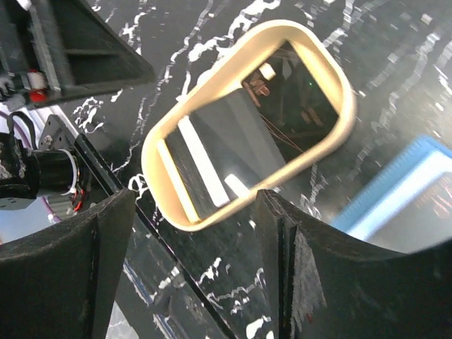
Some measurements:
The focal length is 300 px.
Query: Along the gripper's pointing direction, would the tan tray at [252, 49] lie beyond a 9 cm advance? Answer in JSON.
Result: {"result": true}
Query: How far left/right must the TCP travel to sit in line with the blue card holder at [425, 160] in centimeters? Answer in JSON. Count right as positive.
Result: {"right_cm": 14.9}
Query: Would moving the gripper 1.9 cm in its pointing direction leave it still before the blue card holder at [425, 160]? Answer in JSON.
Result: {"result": true}
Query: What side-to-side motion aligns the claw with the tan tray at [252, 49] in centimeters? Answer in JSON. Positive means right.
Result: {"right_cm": 4.4}
